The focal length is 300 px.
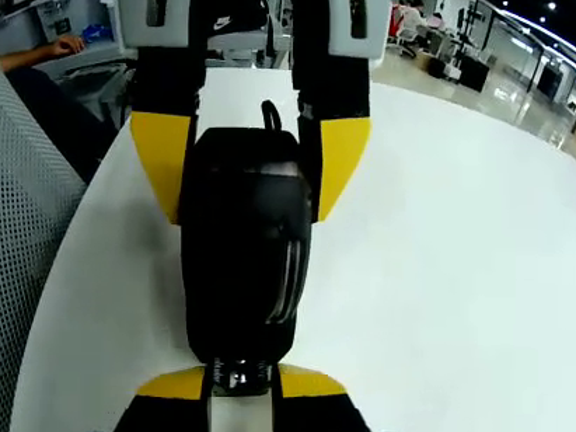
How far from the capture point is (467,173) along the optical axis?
299 millimetres

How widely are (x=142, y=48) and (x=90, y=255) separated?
0.131 metres

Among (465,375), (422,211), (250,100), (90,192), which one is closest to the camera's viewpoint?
(465,375)

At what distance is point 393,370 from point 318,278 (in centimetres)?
6.9

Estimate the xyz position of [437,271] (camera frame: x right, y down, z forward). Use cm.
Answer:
(10.8, 3.7, 18.9)

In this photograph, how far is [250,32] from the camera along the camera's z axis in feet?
2.544

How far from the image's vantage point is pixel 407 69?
11.285 feet

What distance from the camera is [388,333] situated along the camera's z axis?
15.1cm

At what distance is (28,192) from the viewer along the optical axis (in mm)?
148

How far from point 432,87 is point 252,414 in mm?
3912

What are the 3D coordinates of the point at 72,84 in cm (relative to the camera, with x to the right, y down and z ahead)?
(-99.3, -65.0, 103.2)

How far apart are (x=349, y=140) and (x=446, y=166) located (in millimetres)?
246

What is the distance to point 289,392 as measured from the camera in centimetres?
8.3

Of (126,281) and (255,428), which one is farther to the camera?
(126,281)

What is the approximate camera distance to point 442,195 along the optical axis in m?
0.255

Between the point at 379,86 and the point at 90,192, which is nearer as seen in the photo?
the point at 90,192

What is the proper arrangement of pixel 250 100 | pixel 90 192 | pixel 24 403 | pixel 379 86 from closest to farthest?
1. pixel 24 403
2. pixel 90 192
3. pixel 250 100
4. pixel 379 86

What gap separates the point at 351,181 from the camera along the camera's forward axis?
241 mm

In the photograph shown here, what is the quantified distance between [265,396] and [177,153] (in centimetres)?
11.1

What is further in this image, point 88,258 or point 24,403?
point 88,258

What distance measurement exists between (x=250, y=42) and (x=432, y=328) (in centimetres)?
88.7

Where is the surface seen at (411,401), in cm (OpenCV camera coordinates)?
(6.9, 9.5, 12.4)

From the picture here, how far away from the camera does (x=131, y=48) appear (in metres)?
0.077
